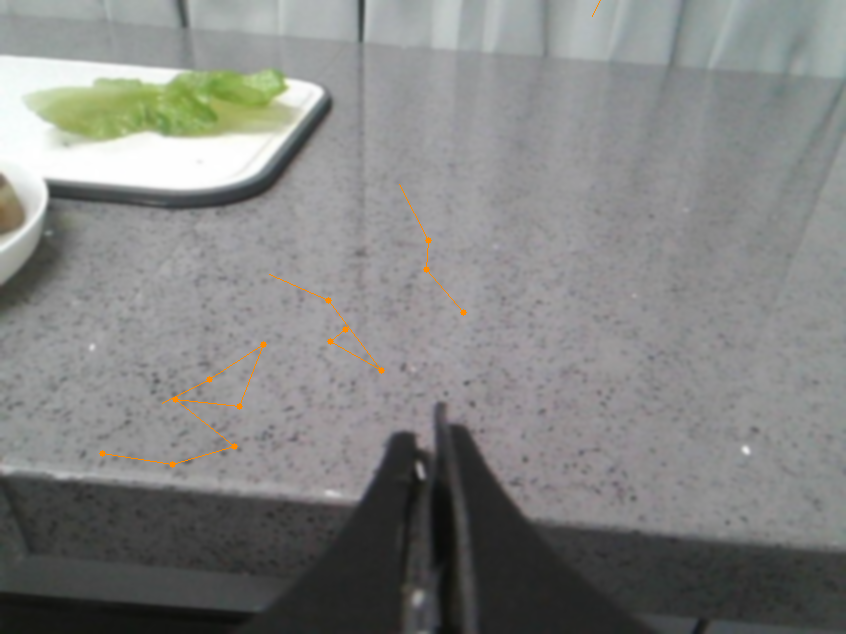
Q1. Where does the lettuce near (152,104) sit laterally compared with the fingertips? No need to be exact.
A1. left 7 in

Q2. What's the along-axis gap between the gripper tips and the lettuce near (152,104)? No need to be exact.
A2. ~13 in

